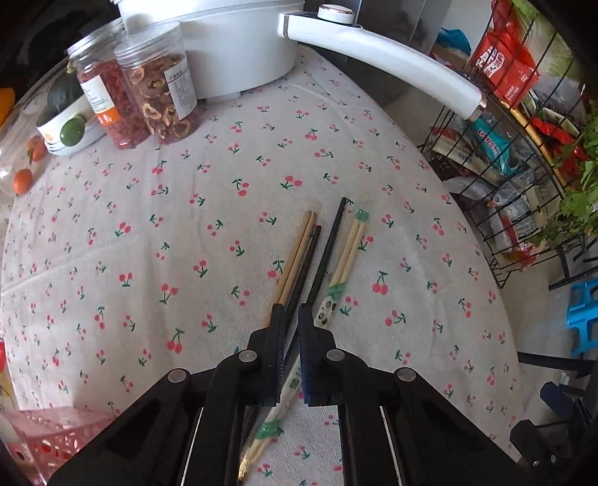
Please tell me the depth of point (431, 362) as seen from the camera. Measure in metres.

It's 0.137 m away.

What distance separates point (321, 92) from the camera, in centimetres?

23.7 cm.

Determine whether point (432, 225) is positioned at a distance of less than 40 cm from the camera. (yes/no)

yes

